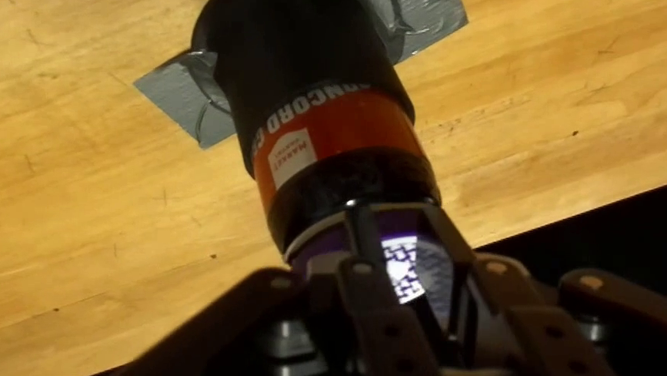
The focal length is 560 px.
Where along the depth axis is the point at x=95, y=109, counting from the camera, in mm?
The camera is 287 millimetres from the point at x=95, y=109.
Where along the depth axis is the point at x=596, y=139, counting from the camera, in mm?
The camera is 461 millimetres from the point at x=596, y=139.
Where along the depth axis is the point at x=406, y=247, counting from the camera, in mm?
The camera is 203 millimetres from the point at x=406, y=247.
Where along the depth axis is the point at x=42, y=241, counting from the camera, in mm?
The camera is 365 millimetres from the point at x=42, y=241.
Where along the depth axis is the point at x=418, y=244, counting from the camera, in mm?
The camera is 200 millimetres from the point at x=418, y=244.
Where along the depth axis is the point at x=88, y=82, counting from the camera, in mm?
The camera is 271 millimetres from the point at x=88, y=82.
